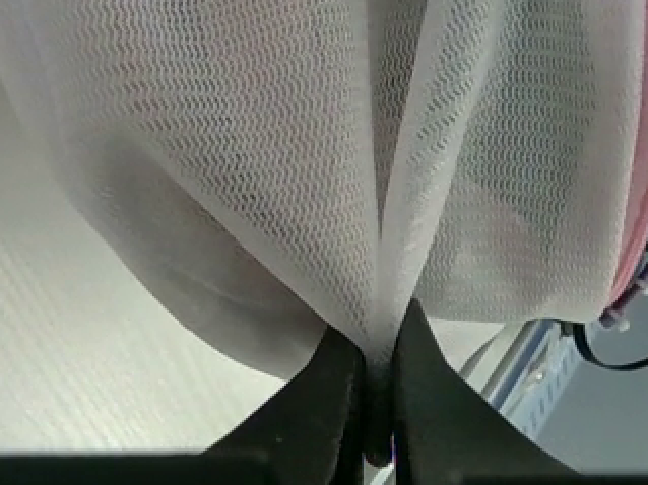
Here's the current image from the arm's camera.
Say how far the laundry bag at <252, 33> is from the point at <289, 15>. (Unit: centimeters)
It comes to 0.6 centimeters.
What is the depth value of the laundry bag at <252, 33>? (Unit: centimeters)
Close to 11.5 centimeters.
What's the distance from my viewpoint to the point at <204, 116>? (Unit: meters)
0.117 meters, roughly.
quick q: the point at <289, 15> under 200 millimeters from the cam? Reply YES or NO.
YES
